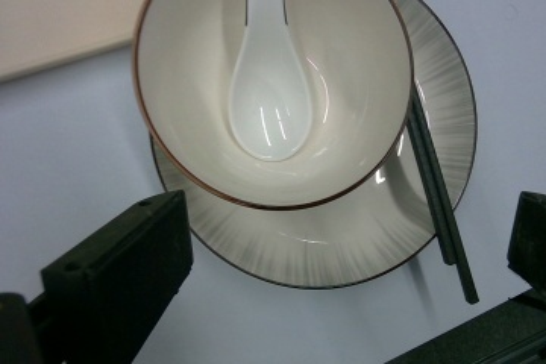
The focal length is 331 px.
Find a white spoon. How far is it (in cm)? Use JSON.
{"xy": [268, 107], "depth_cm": 17.5}
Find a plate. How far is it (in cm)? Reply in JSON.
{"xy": [399, 212], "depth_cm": 20.8}
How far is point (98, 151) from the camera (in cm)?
19.0
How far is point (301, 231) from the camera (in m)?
0.205
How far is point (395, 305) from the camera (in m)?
0.225
